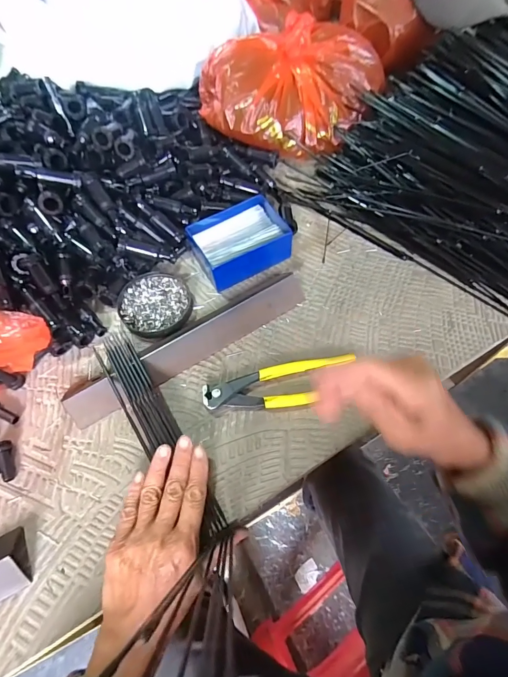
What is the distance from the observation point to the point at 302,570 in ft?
3.206

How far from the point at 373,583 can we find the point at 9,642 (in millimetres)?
410

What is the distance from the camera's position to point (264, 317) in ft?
1.406

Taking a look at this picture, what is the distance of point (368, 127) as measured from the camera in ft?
1.747

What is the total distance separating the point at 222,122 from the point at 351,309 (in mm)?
325

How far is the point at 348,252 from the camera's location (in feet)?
1.580

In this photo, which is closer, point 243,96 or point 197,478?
point 197,478

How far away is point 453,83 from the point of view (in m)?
0.505

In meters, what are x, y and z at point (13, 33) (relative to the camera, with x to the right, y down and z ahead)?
(-0.374, -0.475, 0.601)

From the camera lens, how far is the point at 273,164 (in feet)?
1.776

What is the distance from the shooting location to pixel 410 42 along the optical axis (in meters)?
0.593

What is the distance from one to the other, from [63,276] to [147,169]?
0.570 ft

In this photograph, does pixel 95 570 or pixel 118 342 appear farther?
pixel 118 342

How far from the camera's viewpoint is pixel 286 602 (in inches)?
37.35

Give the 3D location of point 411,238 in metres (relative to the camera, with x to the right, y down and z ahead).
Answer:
(0.203, -0.129, 0.472)

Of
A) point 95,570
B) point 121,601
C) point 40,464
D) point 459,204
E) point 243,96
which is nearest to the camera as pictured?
point 121,601

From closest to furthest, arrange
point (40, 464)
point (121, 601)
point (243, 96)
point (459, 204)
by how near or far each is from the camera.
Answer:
point (121, 601), point (40, 464), point (459, 204), point (243, 96)

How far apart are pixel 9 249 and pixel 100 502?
0.294 meters

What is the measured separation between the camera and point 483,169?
0.456 metres

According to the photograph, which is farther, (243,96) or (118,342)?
(243,96)

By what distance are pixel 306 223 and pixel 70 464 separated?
0.406 m

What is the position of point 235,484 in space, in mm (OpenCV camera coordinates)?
(-17, 140, 351)

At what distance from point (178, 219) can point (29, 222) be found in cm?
17.2
